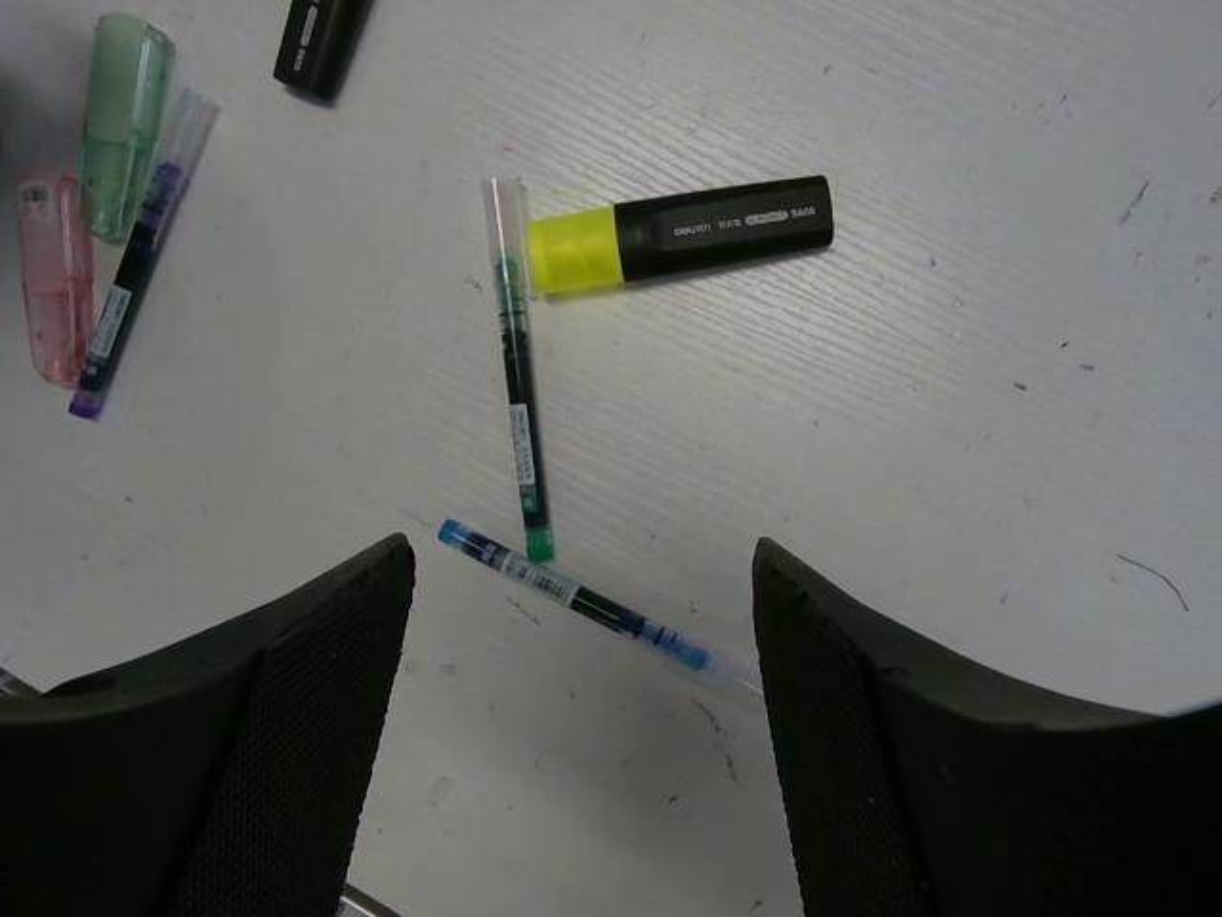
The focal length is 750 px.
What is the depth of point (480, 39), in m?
0.277
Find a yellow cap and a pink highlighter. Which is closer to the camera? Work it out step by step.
Yellow cap: pixel (575, 249), depth ≈ 26.1 cm
Pink highlighter: pixel (58, 249), depth ≈ 30.0 cm
Compare the depths: 26.1 < 30.0
Closer to the camera: yellow cap
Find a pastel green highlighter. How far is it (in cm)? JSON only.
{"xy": [134, 52], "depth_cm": 28.9}
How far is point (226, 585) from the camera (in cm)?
31.2
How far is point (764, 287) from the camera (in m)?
0.266
